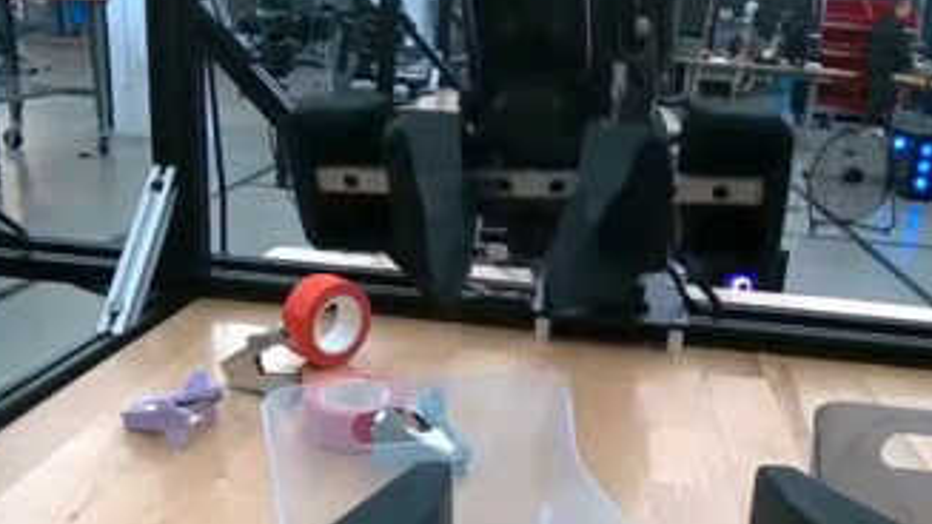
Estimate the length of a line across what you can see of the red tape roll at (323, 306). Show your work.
Physical size ~ 6.3 cm
Edges: (283, 320), (369, 320)
Apparent size = 369 - 283 = 86 px
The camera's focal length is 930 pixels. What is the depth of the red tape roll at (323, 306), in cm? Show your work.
Depth = focal length * physical size / apparent size = 930 * 6.3 / 86 = 68.1 cm
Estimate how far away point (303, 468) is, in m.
0.513
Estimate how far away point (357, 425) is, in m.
0.530
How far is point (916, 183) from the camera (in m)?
4.642
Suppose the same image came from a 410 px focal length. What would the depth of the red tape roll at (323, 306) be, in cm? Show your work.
Depth = focal length * physical size / apparent size = 410 * 6.3 / 86 = 30.0 cm
